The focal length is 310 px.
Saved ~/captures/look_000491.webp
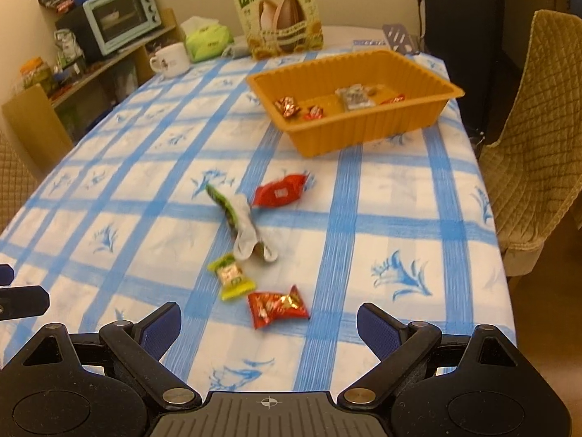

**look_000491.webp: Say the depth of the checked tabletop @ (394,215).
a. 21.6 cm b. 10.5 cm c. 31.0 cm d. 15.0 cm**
c

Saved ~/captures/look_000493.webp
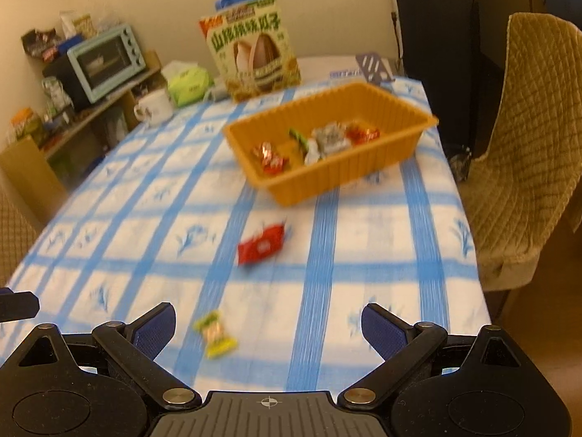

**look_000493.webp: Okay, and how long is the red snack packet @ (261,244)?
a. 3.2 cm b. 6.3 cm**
b

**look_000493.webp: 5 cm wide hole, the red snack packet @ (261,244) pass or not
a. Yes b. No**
a

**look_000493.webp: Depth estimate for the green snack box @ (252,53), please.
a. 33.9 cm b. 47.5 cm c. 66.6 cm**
c

